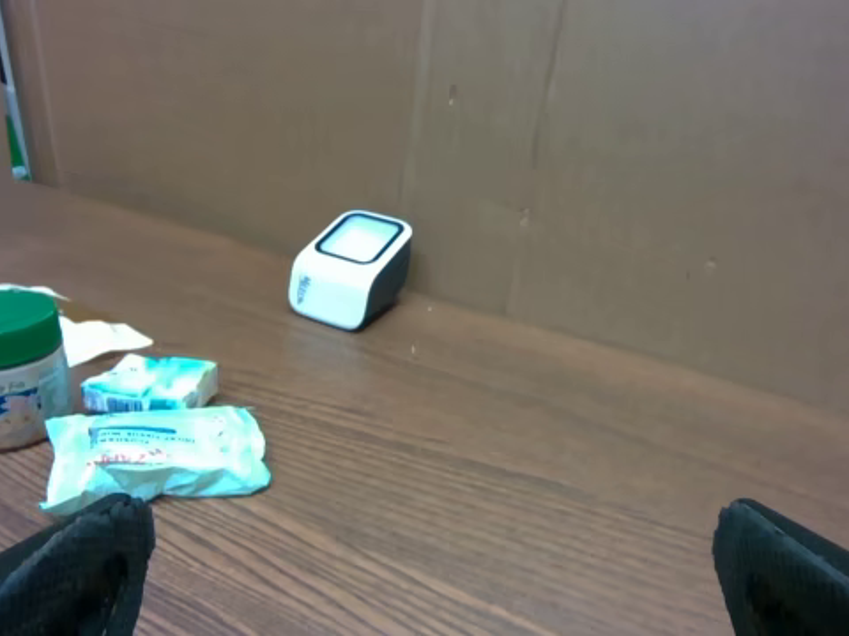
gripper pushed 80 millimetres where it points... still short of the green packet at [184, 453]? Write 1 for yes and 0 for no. 1
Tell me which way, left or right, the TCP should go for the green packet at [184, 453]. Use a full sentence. From the hand's current position, the green packet at [184, 453] is to the left.
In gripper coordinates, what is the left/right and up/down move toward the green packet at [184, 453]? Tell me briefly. Shift 157 millimetres left and 146 millimetres down.
